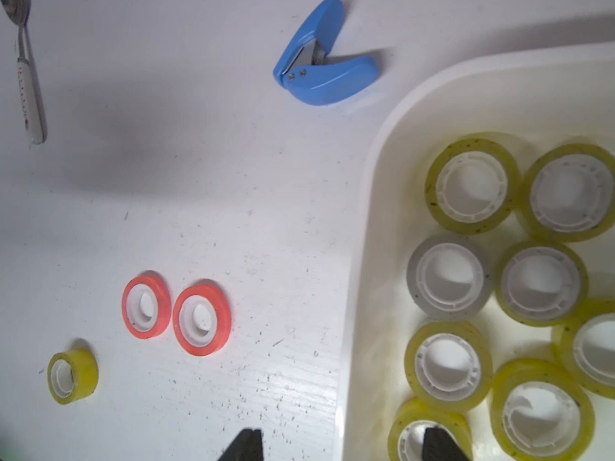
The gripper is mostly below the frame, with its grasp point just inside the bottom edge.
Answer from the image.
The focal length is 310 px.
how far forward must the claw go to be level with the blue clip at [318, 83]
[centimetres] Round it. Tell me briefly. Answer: Approx. 16 cm.
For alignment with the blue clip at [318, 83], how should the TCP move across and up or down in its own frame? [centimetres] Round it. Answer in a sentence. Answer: It's 1 cm to the left and 10 cm up.
